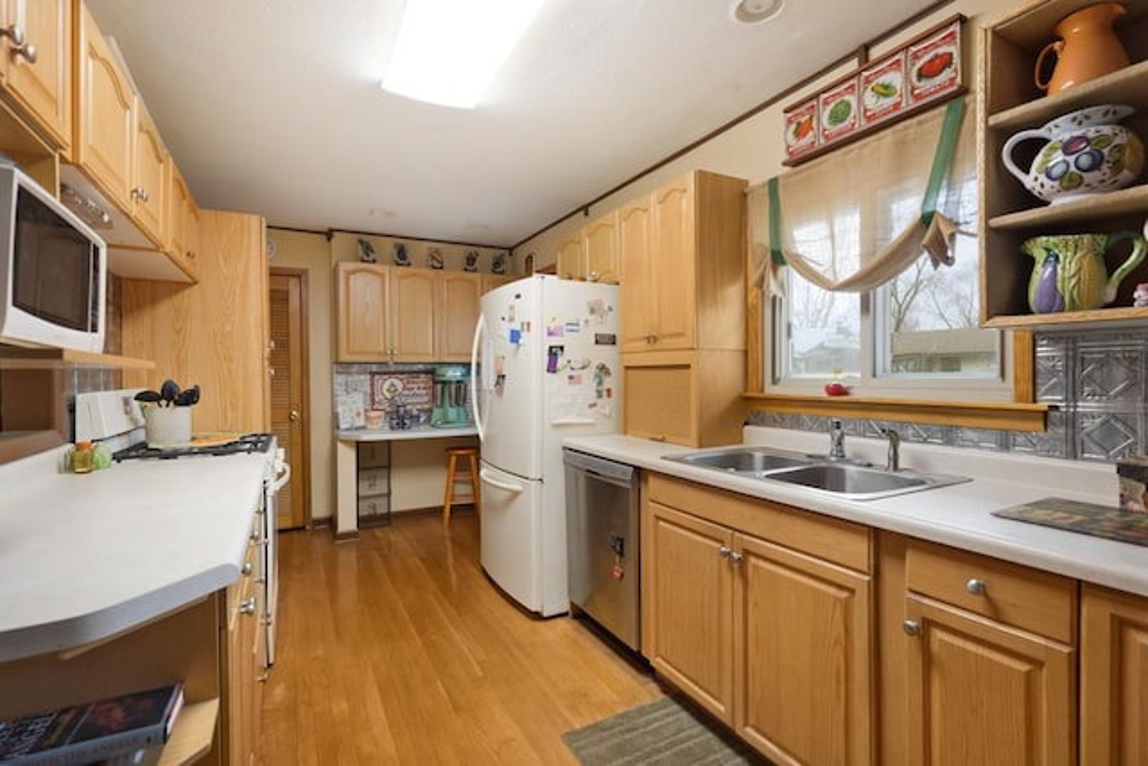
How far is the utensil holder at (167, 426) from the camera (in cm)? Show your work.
Endpoints: (144, 426), (192, 426)
Actual size ≈ 20.3 cm
Size in the image = 192 - 144 = 48 px
Focal length ≈ 540 px
Depth = focal length * actual size / size in the image = 540 * 20.3 / 48 = 228.4 cm
